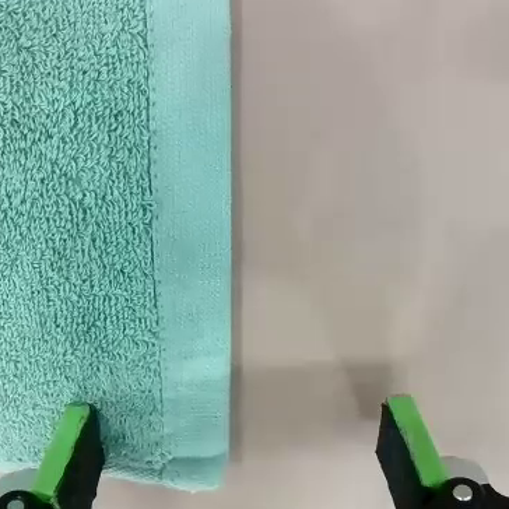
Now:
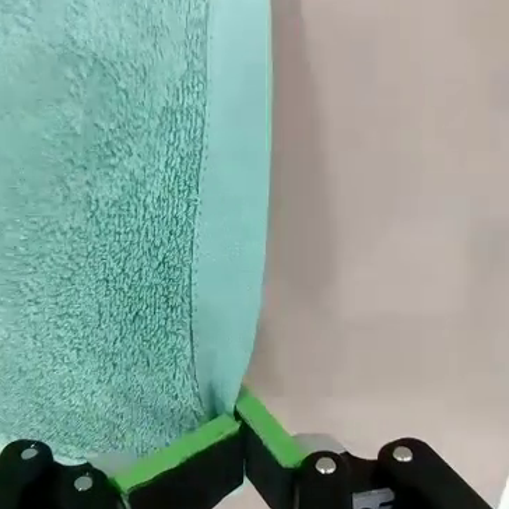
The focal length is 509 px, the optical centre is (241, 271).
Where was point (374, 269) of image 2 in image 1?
[471, 282]
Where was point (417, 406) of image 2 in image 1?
[502, 435]
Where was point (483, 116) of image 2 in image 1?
out of view
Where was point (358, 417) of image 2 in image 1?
hidden
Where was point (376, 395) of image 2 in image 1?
[460, 427]
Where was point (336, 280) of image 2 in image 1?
[427, 296]
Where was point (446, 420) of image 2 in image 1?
out of view
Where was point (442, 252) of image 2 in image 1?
out of view
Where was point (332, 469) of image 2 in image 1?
on the gripper
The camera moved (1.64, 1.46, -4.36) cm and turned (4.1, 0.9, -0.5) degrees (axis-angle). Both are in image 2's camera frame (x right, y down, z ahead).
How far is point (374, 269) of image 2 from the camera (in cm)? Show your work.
In image 1: (471, 282)
Lens distortion: too large to triangulate
Depth ~ 18.3 cm
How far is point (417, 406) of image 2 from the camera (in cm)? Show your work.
In image 1: (502, 435)
Lens distortion: too large to triangulate
Depth ~ 20.0 cm
